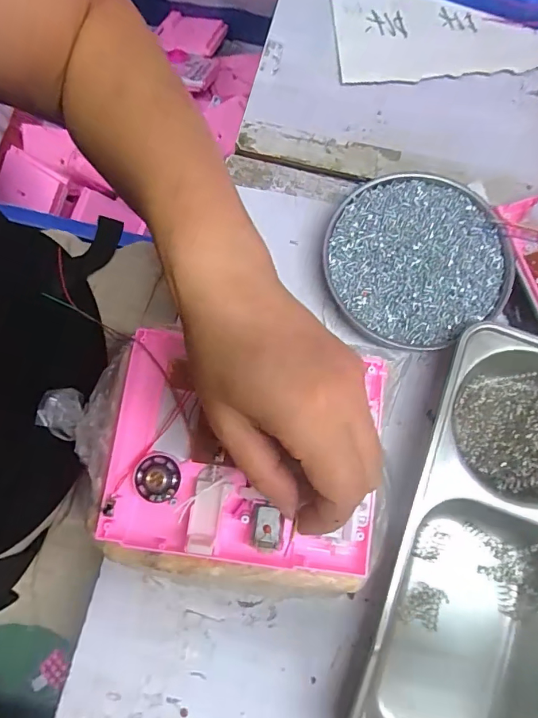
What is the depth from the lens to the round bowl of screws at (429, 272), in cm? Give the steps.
Opposite edges: (322, 261), (513, 261)
Real span across the line of sight ≈ 14.2 cm
Apparent span = 513 - 322 = 191 px
Focal length ≈ 460 px
Depth = focal length · real span / apparent span = 460 · 14.2 / 191 = 34.2 cm
